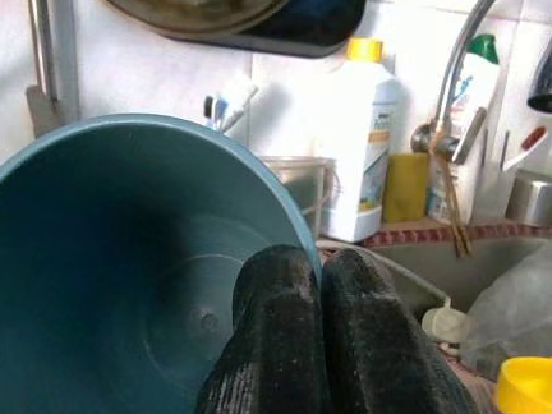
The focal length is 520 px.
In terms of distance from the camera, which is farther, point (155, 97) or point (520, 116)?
point (520, 116)

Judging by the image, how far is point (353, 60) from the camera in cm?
58.1

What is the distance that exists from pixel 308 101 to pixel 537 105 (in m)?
0.257

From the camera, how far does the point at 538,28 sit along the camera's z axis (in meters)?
0.738

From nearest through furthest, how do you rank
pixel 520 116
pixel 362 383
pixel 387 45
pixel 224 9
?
1. pixel 362 383
2. pixel 224 9
3. pixel 387 45
4. pixel 520 116

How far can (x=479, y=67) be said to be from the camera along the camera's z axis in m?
0.655

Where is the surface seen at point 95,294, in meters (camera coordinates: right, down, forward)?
(-0.056, 0.027, 0.159)

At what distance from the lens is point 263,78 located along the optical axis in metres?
0.614

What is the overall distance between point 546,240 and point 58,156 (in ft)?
2.443

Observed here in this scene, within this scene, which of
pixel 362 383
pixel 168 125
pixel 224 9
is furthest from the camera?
pixel 224 9

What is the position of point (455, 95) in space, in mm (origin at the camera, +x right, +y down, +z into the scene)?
(234, -146, 680)

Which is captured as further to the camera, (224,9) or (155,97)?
(155,97)

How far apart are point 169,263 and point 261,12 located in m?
0.417

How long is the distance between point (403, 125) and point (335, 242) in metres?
0.209

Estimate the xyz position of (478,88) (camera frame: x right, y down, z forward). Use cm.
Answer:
(25.6, -14.9, 65.9)

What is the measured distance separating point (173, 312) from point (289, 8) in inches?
17.73

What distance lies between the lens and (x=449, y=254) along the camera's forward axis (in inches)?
27.02

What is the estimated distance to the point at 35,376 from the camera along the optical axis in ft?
0.421

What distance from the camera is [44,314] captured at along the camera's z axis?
0.140 metres

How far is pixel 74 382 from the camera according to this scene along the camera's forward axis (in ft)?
0.466

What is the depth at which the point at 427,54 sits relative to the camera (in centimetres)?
68.2

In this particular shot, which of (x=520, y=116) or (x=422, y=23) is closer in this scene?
(x=422, y=23)

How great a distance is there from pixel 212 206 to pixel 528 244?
67.8 cm
